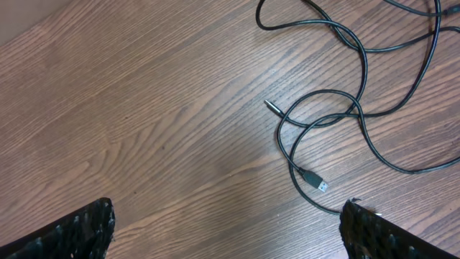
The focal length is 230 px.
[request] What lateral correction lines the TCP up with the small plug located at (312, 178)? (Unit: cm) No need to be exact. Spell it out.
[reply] right: eleven centimetres
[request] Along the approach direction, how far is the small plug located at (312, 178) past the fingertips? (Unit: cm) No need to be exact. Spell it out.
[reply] nineteen centimetres
